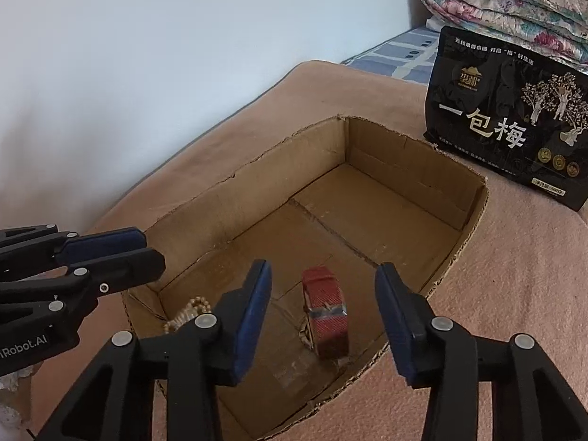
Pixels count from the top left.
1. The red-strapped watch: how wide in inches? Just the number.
0.9
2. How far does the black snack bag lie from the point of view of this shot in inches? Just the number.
10.3
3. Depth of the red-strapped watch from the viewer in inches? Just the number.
6.1
